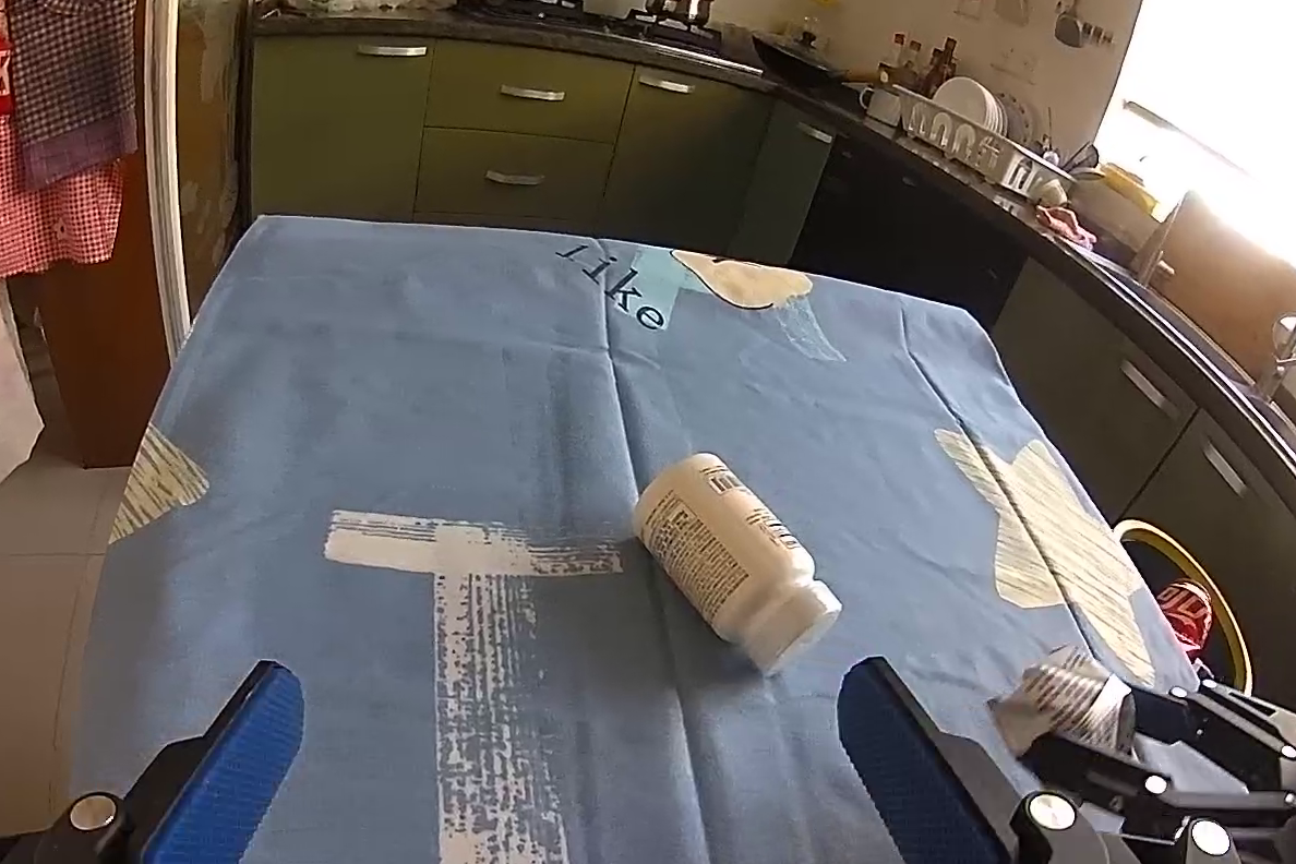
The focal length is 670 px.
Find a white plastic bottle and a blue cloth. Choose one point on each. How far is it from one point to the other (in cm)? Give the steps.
White plastic bottle: at (729, 553), depth ≈ 23.5 cm
Blue cloth: at (516, 381), depth ≈ 35.1 cm
Gap in the image plane ≈ 11.6 cm
Depth gap = 35.1 - 23.5 = 11.6 cm
Distance = √(gap in the image plane² + depth gap²) = √(11.6² + 11.6²) = 16.4 cm
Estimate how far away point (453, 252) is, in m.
0.416
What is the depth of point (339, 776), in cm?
18.7
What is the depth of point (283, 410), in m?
0.301
